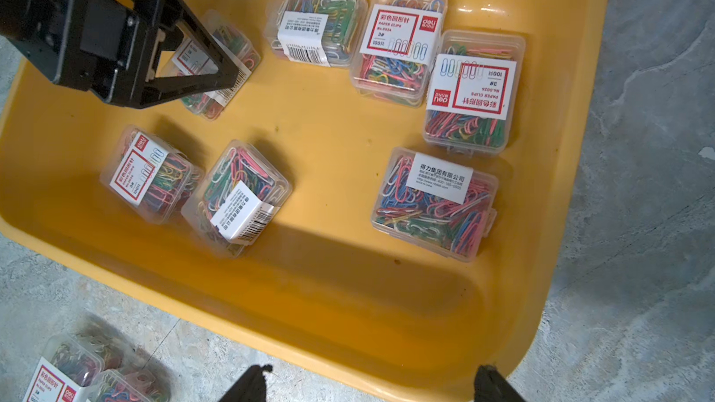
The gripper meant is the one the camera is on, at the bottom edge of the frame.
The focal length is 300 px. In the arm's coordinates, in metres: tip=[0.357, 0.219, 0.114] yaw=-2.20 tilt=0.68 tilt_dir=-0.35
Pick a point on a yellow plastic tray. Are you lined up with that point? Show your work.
Yellow plastic tray: at (391, 318)
Spot straight below the gripper: (394, 339)
Gap right in the image ~ -0.006 m
Gap up in the image ~ 0.006 m
Image right, in the arm's axes = (cos(yaw), sin(yaw)) = (cos(-2.20), sin(-2.20)) = (-0.589, -0.808)
Image up, in the arm's axes = (-sin(yaw), cos(yaw)) = (0.808, -0.589)
Move = gap right * image right + gap up * image up = -0.006 * (-0.589, -0.808) + 0.006 * (0.808, -0.589) = (0.008, 0.001) m
Goal = tip + move = (0.357, 0.219) + (0.008, 0.001) = (0.365, 0.220) m
Distance to move = sqrt(0.008**2 + 0.001**2) = 0.008 m
Lined up (within 0.02 m)? 0.008 < 0.02, so yes
